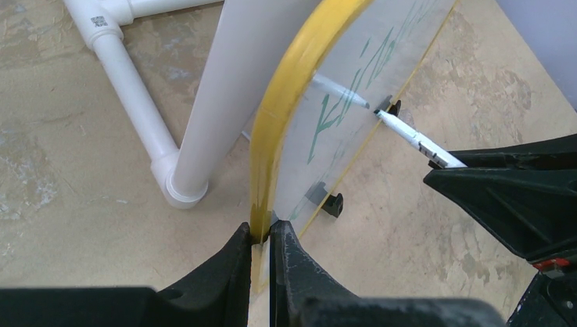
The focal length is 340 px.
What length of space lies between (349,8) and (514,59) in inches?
25.03

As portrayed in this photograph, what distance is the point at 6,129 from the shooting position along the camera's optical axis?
27.4cm

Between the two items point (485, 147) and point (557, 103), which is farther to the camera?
point (557, 103)

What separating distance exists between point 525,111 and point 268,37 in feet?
1.881

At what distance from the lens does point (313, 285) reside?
0.078 metres

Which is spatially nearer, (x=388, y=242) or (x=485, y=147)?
(x=388, y=242)

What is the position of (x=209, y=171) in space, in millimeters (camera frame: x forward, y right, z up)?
(236, -55, -6)

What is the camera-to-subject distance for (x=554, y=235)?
0.650 ft

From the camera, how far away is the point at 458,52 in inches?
20.56

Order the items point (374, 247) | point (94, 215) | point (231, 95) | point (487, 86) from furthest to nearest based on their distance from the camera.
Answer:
point (487, 86), point (374, 247), point (94, 215), point (231, 95)

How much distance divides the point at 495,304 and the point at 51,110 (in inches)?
20.81

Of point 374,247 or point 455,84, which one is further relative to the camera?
point 455,84

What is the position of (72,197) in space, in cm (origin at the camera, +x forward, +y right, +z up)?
(27.8, -18.2, -2.9)

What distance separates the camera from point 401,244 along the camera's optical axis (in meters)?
0.386

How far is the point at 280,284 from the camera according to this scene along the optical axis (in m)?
0.080

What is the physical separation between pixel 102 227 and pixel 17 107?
0.126 meters

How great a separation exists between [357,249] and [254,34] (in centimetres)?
28.9

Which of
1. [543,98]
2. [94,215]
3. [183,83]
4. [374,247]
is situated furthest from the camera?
[543,98]

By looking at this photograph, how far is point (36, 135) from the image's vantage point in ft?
0.921

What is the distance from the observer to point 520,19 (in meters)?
0.634

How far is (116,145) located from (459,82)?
468mm

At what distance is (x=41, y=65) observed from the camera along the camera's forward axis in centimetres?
29.8

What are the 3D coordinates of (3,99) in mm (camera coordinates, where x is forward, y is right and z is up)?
(280, -241, 54)
